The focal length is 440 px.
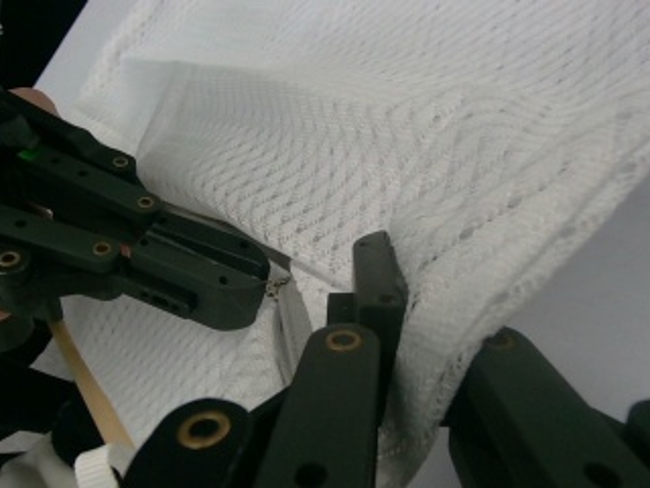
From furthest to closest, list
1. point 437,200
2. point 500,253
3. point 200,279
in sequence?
point 200,279
point 437,200
point 500,253

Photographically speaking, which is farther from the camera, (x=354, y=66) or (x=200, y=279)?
(x=354, y=66)

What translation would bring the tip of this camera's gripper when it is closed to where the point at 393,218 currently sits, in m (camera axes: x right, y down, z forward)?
(0.004, -0.014, 0.017)

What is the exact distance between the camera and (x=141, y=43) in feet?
1.08

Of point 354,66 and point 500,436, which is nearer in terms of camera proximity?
point 500,436

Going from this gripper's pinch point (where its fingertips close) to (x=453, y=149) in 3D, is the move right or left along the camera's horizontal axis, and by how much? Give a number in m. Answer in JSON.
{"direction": "right", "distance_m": 0.022}

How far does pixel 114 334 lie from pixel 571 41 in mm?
229

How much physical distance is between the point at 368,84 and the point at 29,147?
0.12 meters

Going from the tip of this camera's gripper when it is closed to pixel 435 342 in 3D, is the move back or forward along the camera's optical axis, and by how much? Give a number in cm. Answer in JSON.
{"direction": "back", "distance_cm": 3.8}

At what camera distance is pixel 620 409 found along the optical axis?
107mm

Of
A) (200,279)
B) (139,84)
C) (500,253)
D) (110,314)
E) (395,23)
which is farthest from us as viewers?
(139,84)

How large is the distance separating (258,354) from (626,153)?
12.3 centimetres

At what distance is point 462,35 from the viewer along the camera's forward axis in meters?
0.16

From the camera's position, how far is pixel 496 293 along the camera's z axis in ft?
0.25

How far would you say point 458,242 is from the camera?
0.09 meters

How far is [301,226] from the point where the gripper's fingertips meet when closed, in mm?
48

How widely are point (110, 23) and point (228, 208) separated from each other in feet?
0.96

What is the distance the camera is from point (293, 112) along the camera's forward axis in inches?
7.36

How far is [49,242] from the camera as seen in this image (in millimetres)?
128

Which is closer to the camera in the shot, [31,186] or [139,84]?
[31,186]

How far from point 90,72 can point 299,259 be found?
1.008 ft

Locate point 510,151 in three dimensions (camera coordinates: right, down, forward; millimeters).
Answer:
(48, -24, 112)

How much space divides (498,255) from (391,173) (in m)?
0.07

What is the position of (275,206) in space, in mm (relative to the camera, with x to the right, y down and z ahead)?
(-18, -14, 163)

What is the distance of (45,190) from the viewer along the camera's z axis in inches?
6.04

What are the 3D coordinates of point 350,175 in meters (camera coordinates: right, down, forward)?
(0.009, -0.024, 0.154)

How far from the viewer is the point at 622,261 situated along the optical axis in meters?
0.12
